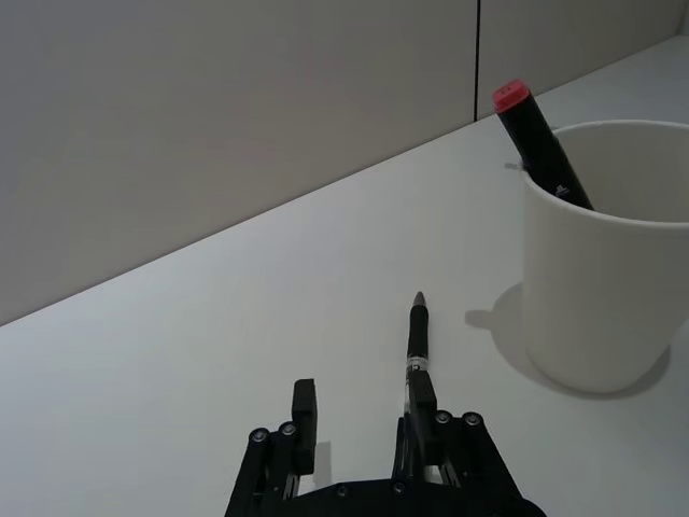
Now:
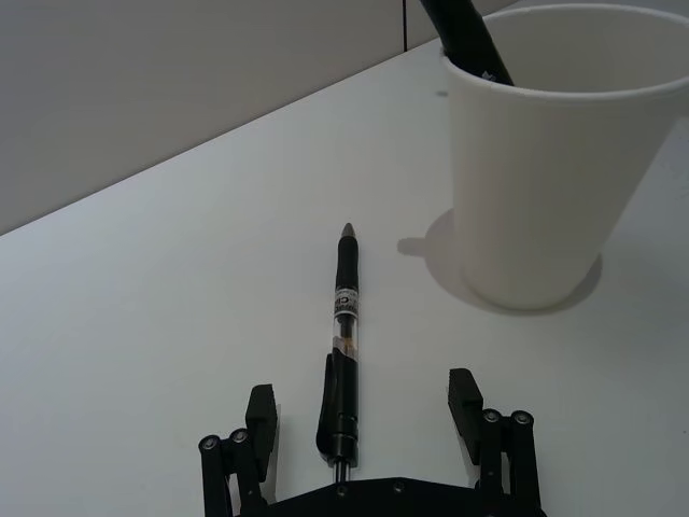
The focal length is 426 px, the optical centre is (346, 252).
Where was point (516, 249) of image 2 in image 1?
[581, 338]
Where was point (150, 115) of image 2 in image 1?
[248, 177]
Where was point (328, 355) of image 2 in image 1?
[400, 419]
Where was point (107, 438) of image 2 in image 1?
[202, 467]
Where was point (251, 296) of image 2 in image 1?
[329, 351]
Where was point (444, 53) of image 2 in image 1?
[523, 167]
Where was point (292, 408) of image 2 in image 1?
[363, 461]
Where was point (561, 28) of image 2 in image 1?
[631, 142]
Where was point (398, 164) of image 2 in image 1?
[468, 235]
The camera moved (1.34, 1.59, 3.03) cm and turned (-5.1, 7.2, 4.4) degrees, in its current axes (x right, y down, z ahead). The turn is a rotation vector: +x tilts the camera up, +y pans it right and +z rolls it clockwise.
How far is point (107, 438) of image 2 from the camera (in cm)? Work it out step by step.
In image 1: (202, 467)
Lens distortion: small
Corrected for the turn = (202, 467) rotated by (5.1, -7.2, -4.4) degrees = (163, 443)
Parallax in x = 163 - 107 = 56 px
Pixels from centre = 163 - 346 = -183 px
Depth = (focal length × move right - pixels from centre × move ahead) / parallax = (426 × 1.34 - (-183) × 3.03) / 56 = (570.84 - (-554.49)) / 56 = 1125.33 / 56 = 20.1 cm
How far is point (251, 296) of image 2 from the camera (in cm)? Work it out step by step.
In image 1: (329, 351)
Lens distortion: small
Corrected for the turn = (329, 351) rotated by (5.1, -7.2, -4.4) degrees = (282, 316)
Parallax in x = 282 - 251 = 31 px
Pixels from centre = 282 - 346 = -64 px
Depth = (focal length × move right - pixels from centre × move ahead) / parallax = (426 × 1.34 - (-64) × 3.03) / 31 = (570.84 - (-193.92)) / 31 = 764.76 / 31 = 24.7 cm
